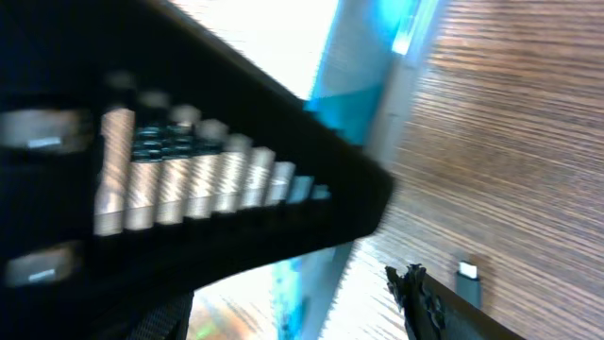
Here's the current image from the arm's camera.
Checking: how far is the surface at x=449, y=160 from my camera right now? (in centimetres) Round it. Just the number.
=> 16
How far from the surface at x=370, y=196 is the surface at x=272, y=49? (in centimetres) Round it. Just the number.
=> 19
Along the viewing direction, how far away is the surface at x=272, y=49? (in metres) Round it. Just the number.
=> 0.23
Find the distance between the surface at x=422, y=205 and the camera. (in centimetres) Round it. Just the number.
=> 17
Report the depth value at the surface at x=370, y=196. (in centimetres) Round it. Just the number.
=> 6
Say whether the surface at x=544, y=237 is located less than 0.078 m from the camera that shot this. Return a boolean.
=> False
